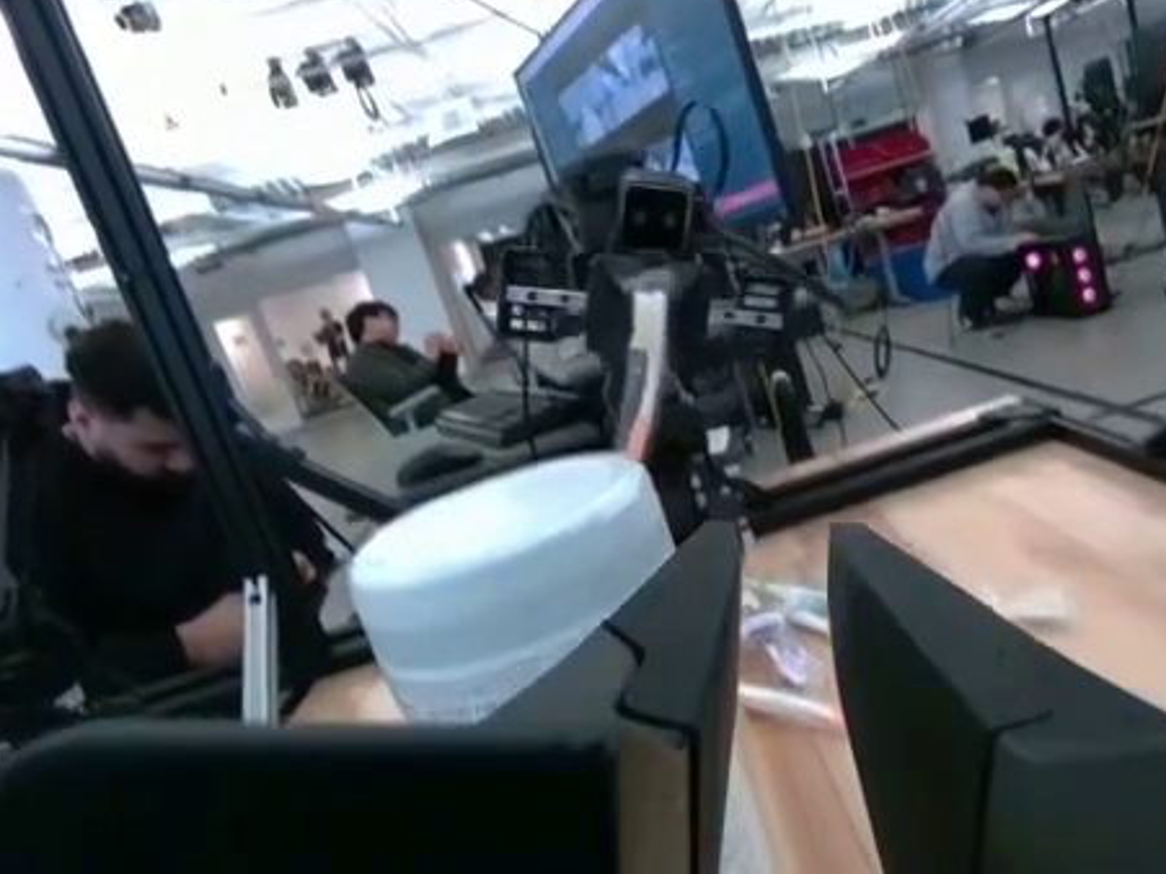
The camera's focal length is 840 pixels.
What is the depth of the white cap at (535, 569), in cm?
26.0
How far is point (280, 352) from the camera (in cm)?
487.2
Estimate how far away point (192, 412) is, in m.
0.706
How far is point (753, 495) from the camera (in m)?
0.822
